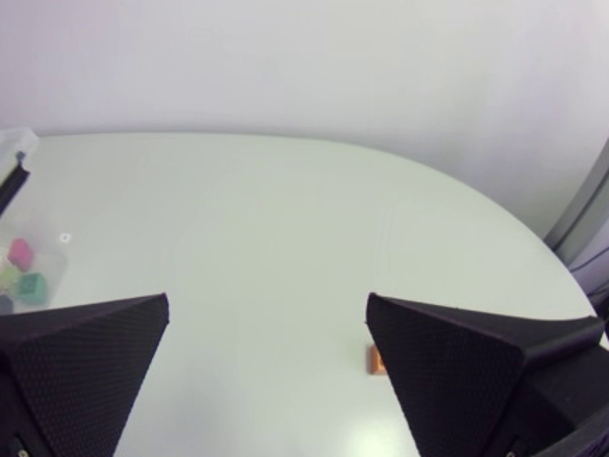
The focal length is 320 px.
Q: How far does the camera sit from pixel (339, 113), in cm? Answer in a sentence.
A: The range from the camera to pixel (339, 113) is 52.7 cm.
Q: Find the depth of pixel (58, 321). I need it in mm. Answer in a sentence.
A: Along the camera's viewing axis, pixel (58, 321) is 50 mm out.
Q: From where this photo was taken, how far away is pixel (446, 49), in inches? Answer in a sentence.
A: Along the camera's viewing axis, pixel (446, 49) is 16.9 in out.
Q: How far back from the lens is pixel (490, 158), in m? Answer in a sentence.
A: In camera coordinates, pixel (490, 158) has a depth of 0.581 m.
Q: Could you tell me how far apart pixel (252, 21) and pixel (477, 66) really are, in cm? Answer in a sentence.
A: Pixel (252, 21) and pixel (477, 66) are 38.1 cm apart.
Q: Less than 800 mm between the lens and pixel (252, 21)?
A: yes
